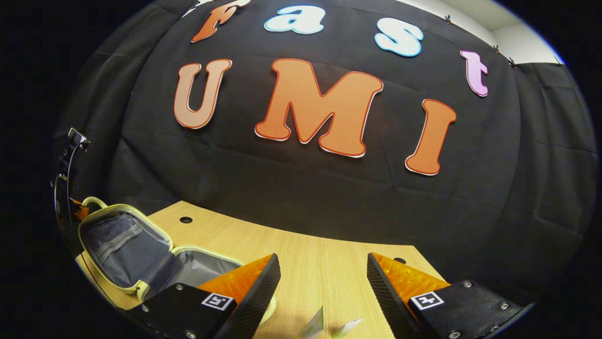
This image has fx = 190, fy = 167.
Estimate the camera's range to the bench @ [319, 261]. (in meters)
0.533 m.
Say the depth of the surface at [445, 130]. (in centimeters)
50.8 cm.
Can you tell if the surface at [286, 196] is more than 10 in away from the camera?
Yes.
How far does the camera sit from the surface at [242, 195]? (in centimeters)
64.4 cm.
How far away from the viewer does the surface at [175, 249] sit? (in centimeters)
33.2 cm.
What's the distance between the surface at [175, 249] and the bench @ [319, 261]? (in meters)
0.426 m.
